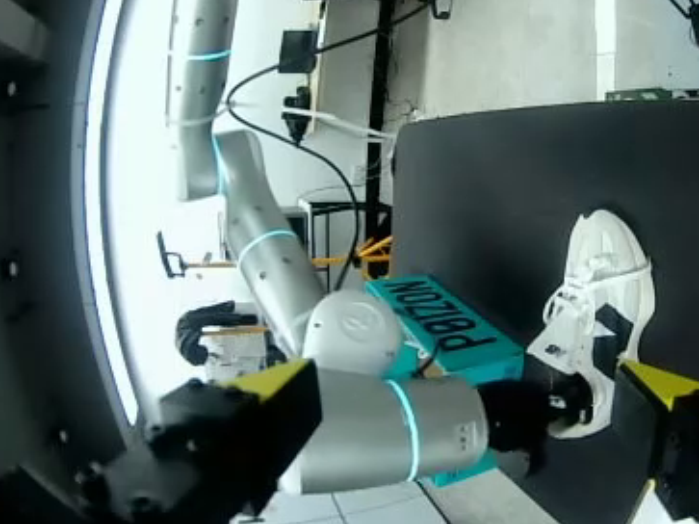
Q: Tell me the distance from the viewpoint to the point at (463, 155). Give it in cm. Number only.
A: 78.3
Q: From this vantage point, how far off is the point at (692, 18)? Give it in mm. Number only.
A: 644
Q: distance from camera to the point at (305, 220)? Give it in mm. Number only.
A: 3076
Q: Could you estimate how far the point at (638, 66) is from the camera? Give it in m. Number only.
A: 1.012
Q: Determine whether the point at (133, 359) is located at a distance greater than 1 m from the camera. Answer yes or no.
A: yes
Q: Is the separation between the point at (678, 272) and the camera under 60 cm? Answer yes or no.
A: yes
